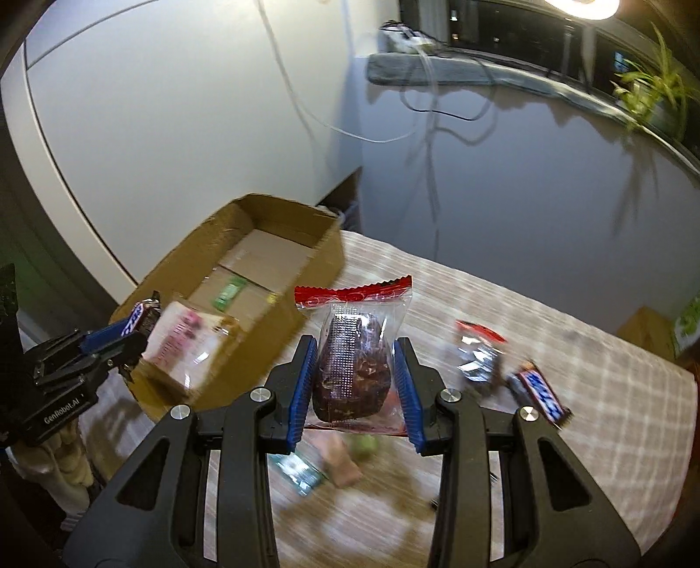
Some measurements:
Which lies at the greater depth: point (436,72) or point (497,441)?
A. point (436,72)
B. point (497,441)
A
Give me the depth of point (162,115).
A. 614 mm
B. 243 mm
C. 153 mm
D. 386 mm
B
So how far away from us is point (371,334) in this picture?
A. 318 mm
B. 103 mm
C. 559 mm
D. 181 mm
B
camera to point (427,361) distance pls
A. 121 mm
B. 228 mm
B
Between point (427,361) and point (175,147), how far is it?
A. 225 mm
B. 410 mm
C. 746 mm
B
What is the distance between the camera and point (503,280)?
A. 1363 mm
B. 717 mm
B
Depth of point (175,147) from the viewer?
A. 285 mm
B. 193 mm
A
